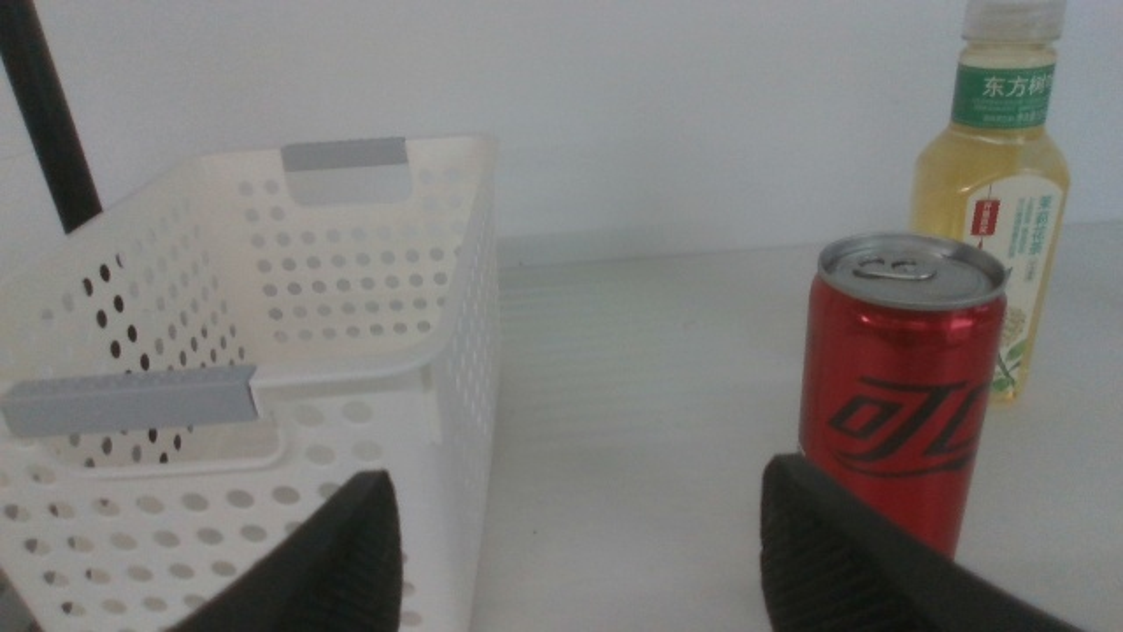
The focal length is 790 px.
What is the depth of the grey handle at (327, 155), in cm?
44.4
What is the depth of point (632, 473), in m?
0.402
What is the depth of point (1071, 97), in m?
0.582
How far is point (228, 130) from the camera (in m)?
0.572
